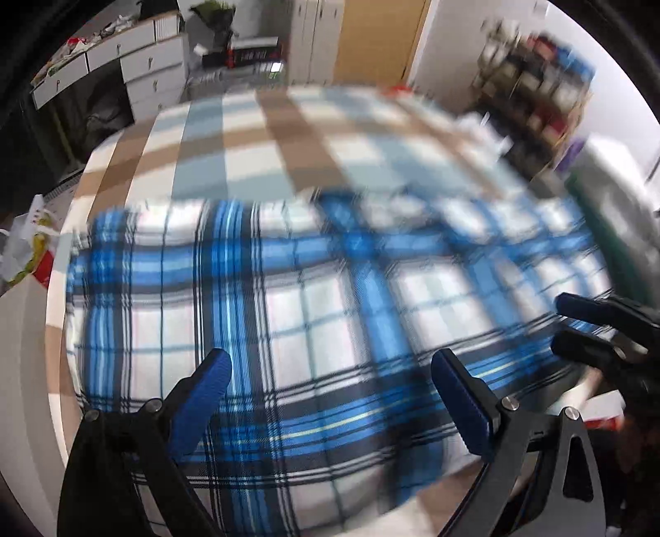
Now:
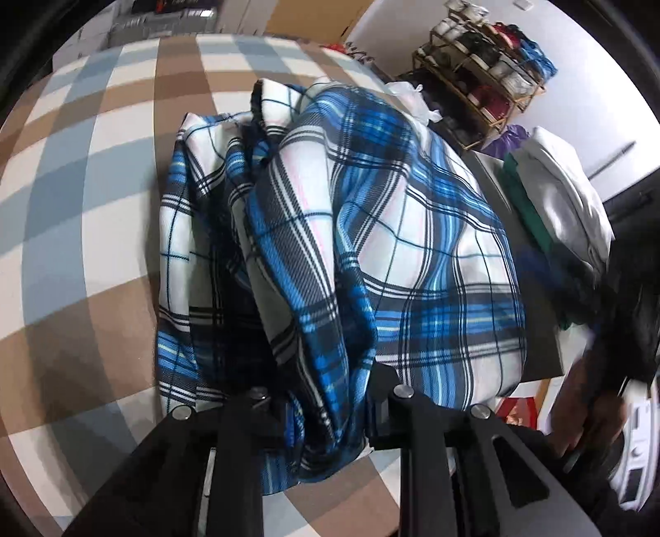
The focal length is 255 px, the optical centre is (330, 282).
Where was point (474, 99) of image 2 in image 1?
[536, 120]
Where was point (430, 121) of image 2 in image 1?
[501, 152]
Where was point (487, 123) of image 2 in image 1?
[550, 145]
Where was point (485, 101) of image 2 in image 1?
[546, 120]
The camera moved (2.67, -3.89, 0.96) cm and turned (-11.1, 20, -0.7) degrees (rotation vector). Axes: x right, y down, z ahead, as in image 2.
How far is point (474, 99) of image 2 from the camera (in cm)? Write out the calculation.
In image 1: (536, 120)
Lens distortion: too large to triangulate
Depth ≈ 87.4 cm
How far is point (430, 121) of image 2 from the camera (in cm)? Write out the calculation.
In image 1: (501, 152)
Lens distortion: too large to triangulate
Depth ≈ 103.3 cm
